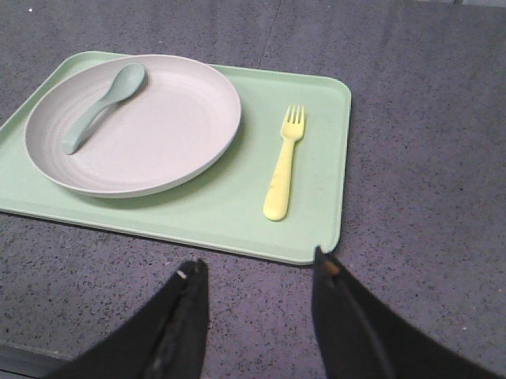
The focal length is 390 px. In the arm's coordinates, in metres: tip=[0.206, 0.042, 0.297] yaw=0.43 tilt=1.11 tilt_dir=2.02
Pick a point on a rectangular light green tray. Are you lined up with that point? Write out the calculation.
Rectangular light green tray: pixel (213, 212)
Spot straight below the gripper: below the image
Offset right in the image ≈ -0.047 m
Offset up in the image ≈ 0.171 m
Image right, in the arm's axes = (cos(yaw), sin(yaw)) = (cos(0.43), sin(0.43)) = (0.909, 0.417)
Image up, in the arm's axes = (-sin(yaw), cos(yaw)) = (-0.417, 0.909)
Move = offset right × image right + offset up × image up = -0.047 × (0.909, 0.417) + 0.171 × (-0.417, 0.909) = (-0.114, 0.136) m
New position = tip + move = (0.206, 0.042) + (-0.114, 0.136) = (0.092, 0.178) m
Length of the move = √((-0.114)² + 0.136²) = 0.177 m
Lined up (within 0.02 m)? 0.177 ≥ 0.02, so no
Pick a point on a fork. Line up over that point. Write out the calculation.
Fork: pixel (292, 128)
Spot straight below the gripper: below the image
Offset right in the image ≈ 0.037 m
Offset up in the image ≈ 0.284 m
Image right, in the arm's axes = (cos(yaw), sin(yaw)) = (cos(0.43), sin(0.43)) = (0.909, 0.417)
Image up, in the arm's axes = (-sin(yaw), cos(yaw)) = (-0.417, 0.909)
Move = offset right × image right + offset up × image up = 0.037 × (0.909, 0.417) + 0.284 × (-0.417, 0.909) = (-0.085, 0.274) m
New position = tip + move = (0.206, 0.042) + (-0.085, 0.274) = (0.121, 0.316) m
Length of the move = √((-0.085)² + 0.274²) = 0.287 m
Lined up before moving (within 0.02 m)? 0.287 ≥ 0.02, so no
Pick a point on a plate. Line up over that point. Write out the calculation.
Plate: pixel (153, 141)
Spot straight below the gripper: below the image
Offset right in the image ≈ -0.117 m
Offset up in the image ≈ 0.266 m
Image right, in the arm's axes = (cos(yaw), sin(yaw)) = (cos(0.43), sin(0.43)) = (0.909, 0.417)
Image up, in the arm's axes = (-sin(yaw), cos(yaw)) = (-0.417, 0.909)
Move = offset right × image right + offset up × image up = -0.117 × (0.909, 0.417) + 0.266 × (-0.417, 0.909) = (-0.217, 0.193) m
New position = tip + move = (0.206, 0.042) + (-0.217, 0.193) = (-0.011, 0.235) m
Length of the move = √((-0.217)² + 0.193²) = 0.290 m
Lined up before moving (within 0.02 m)? 0.290 ≥ 0.02, so no
